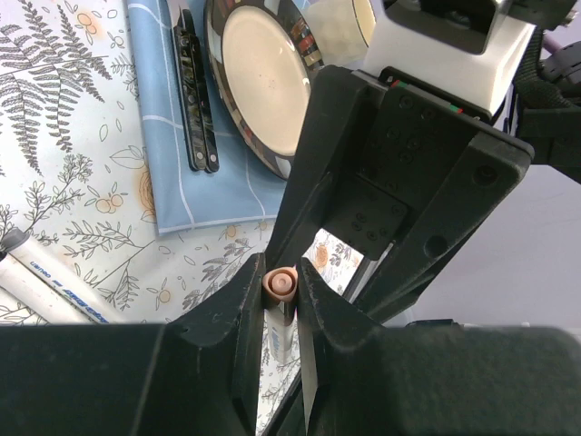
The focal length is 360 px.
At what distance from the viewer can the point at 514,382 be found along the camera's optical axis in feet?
0.10

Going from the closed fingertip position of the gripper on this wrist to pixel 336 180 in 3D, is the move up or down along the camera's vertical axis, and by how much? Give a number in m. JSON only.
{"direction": "up", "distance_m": 0.038}

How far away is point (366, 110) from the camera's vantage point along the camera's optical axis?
152 mm

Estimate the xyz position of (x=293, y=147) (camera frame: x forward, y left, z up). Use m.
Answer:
(0.403, -0.012, 0.083)

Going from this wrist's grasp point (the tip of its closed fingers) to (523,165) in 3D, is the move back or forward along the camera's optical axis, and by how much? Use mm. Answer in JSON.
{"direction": "back", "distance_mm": 28}

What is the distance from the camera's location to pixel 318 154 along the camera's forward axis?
158mm

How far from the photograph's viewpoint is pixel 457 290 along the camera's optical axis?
0.66m

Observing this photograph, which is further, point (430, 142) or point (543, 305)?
point (543, 305)

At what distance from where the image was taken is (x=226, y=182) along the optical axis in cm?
31.9

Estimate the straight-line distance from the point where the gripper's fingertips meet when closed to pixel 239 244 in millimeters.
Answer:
185

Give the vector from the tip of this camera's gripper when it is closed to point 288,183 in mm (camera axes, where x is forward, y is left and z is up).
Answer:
(17, -4, 35)

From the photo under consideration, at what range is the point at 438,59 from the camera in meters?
0.14

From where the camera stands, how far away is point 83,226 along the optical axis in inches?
8.56

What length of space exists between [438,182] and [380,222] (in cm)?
4.0

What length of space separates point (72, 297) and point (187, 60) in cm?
20.0

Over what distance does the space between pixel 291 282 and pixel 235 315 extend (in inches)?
1.48

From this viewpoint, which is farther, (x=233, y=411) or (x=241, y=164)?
(x=241, y=164)

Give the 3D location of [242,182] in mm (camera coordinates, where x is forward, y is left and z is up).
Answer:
(336, 38, 37)

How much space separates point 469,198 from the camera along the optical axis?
0.13m

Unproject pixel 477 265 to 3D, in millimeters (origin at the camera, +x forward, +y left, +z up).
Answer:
(621, -342, -78)

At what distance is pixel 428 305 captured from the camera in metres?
0.71

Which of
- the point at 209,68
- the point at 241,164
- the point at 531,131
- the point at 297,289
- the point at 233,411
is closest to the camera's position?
the point at 233,411

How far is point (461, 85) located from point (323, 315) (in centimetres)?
11.1

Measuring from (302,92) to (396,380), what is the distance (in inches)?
17.31

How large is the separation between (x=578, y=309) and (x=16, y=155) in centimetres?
69.6

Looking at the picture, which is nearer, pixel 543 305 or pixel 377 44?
pixel 377 44

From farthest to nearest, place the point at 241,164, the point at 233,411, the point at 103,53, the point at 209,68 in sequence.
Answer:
the point at 241,164
the point at 209,68
the point at 103,53
the point at 233,411
